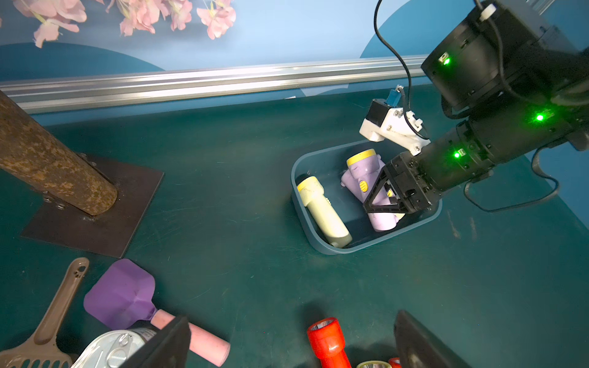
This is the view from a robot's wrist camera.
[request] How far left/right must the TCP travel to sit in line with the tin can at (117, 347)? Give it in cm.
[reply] left 17.8 cm
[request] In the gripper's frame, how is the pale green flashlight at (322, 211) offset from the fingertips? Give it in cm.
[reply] right 4.9 cm, down 7.9 cm, forward 21.8 cm
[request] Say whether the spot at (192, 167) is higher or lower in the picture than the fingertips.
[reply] higher
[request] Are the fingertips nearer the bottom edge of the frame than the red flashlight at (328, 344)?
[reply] no
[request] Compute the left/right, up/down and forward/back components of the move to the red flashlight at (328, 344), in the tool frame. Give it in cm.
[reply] right 4.6 cm, down 18.0 cm, forward 8.7 cm
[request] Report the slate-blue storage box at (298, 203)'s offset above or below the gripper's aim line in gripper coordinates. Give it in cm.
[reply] down 5.9 cm
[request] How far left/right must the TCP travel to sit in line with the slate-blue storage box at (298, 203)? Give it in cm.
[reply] right 1.1 cm
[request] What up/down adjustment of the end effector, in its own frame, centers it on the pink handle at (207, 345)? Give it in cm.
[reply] down 17.4 cm
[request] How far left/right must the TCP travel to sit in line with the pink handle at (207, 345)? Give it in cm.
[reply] left 10.0 cm
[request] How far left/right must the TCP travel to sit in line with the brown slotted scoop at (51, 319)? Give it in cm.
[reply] left 28.6 cm
